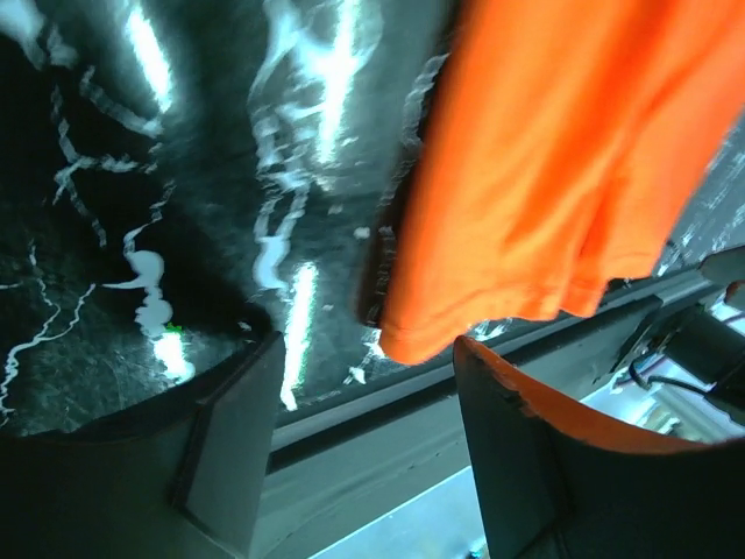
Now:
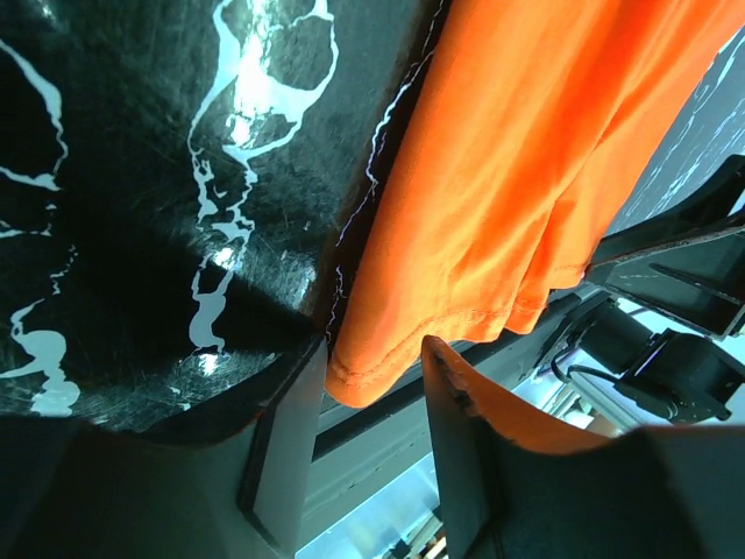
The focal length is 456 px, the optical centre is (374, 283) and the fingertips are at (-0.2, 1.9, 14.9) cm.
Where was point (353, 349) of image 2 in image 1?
[400, 307]
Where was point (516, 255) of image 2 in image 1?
[566, 230]
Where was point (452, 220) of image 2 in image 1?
[494, 187]
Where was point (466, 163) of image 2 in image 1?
[502, 131]
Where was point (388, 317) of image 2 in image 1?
[433, 280]
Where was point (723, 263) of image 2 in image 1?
out of view
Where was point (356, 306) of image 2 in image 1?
[401, 266]
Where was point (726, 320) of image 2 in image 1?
out of view
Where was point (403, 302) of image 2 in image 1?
[448, 267]
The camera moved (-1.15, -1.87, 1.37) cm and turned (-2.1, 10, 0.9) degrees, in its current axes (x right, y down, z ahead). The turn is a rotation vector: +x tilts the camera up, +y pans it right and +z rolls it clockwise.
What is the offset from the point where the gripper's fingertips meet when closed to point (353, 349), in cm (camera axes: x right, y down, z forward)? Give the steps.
In image 1: (400, 307)
Lens distortion: small
Without the rotation = (400, 307) rotated by (2.1, -10, -0.9) degrees = (320, 291)
Parallax in y = 291 - 349 = -58 px
Pixels from centre = 291 - 283 = 8 px
Depth = (focal length * move down - pixels from centre * move ahead) / parallax = (456 * (-1.87) - 8 * 1.37) / (-58) = (-852.72 - 10.96) / (-58) = -863.68 / (-58) = 14.9 cm
Right of the camera = (x - centre x) * depth / focal length = (353 - 374) * 14.9 / 456 = -0.7 cm
Down from the camera = (y - centre y) * depth / focal length = (349 - 283) * 14.9 / 456 = 2.2 cm
From the fingertips = (right, down, depth) - fingertips = (-0.7, 2.2, 14.9) - (-0.2, 1.9, 14.9) = (-0.5, 0.3, 0.0) cm
Between the fingers? yes
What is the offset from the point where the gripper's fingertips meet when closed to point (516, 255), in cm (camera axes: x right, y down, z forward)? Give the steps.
In image 1: (566, 230)
Lens distortion: small
Without the rotation = (566, 230) rotated by (2.1, -10, -0.9) degrees = (478, 214)
Parallax in y = 214 - 255 = -41 px
Pixels from centre = 214 - 283 = -69 px
Depth = (focal length * move down - pixels from centre * move ahead) / parallax = (456 * (-1.87) - (-69) * 1.37) / (-41) = (-852.72 - (-94.53)) / (-41) = -758.19 / (-41) = 18.5 cm
Right of the camera = (x - centre x) * depth / focal length = (516 - 374) * 18.5 / 456 = 5.8 cm
Down from the camera = (y - centre y) * depth / focal length = (255 - 283) * 18.5 / 456 = -1.1 cm
From the fingertips = (right, down, depth) - fingertips = (5.8, -1.1, 18.5) - (-0.2, 1.9, 14.9) = (6.0, -3.0, 3.6) cm
Between the fingers? no
